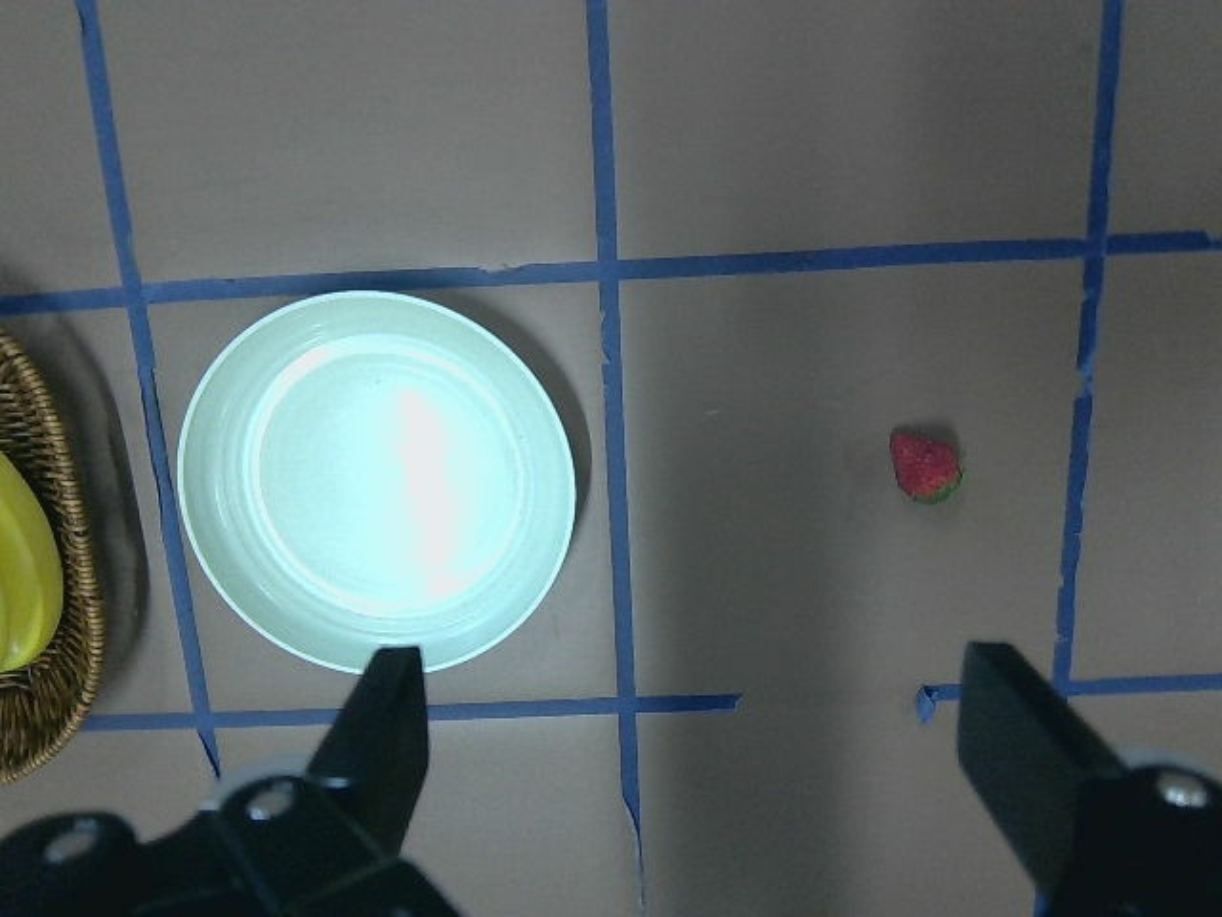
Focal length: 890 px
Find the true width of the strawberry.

It measures about 1.2 in.

